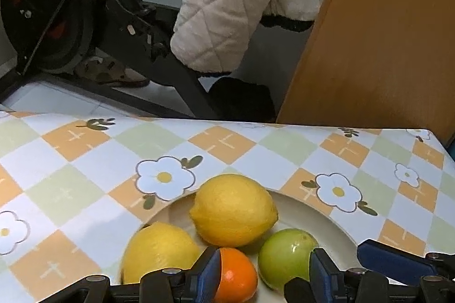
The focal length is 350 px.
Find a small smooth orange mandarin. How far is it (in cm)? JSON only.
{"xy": [237, 275], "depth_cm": 22.5}
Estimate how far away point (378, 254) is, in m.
0.19
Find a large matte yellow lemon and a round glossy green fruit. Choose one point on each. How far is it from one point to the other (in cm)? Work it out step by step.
Large matte yellow lemon: pixel (233, 208), depth ~ 24.4 cm
Round glossy green fruit: pixel (286, 262), depth ~ 23.9 cm
Offset in the image plane ~ 5.3 cm
Depth offset = 24.4 - 23.9 = 0.5 cm
Total distance = sqrt(offset in the image plane**2 + depth offset**2) = sqrt(5.3**2 + 0.5**2) = 5.3 cm
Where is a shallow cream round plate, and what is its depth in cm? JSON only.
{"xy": [318, 218], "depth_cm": 30.0}
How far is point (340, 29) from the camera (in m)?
0.50
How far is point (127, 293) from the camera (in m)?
0.10
